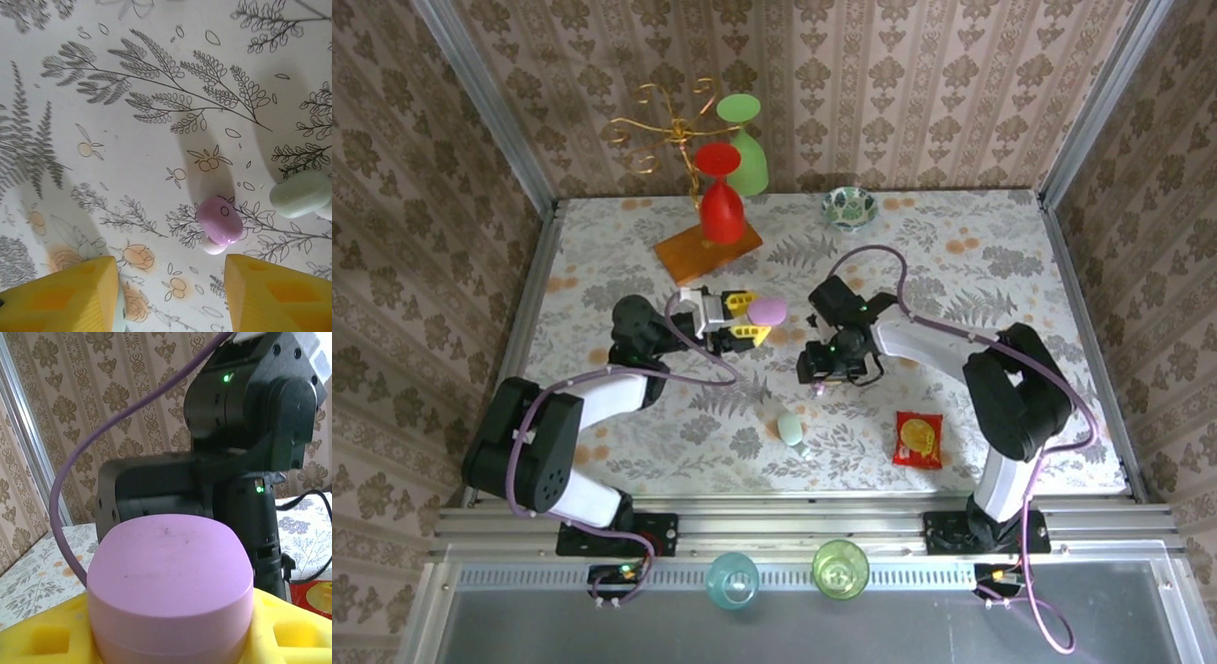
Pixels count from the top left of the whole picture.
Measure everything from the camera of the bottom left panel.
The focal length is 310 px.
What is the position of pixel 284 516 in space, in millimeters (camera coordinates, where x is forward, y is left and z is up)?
(616, -237, -37)

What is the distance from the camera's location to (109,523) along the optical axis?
18.2 centimetres

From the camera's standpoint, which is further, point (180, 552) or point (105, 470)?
point (105, 470)

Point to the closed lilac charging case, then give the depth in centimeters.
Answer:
(171, 594), 6.1 centimeters

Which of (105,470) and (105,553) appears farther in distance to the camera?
(105,470)

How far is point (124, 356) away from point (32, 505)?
0.44 m

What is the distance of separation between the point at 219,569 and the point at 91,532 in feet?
2.38

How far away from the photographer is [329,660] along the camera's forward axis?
56mm

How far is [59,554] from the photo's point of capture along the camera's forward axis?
68.9 centimetres

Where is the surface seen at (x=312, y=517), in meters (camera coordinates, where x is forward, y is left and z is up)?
(0.589, -0.281, -0.037)

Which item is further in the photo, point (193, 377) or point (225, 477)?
point (193, 377)

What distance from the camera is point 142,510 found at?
169 mm

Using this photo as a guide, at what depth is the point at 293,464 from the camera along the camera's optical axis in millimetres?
189

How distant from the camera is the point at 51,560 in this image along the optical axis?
670 millimetres

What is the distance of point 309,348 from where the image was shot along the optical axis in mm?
189

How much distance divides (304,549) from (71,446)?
0.60 m

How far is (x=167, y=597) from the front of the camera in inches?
2.37

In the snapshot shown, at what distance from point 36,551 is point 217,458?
656 mm
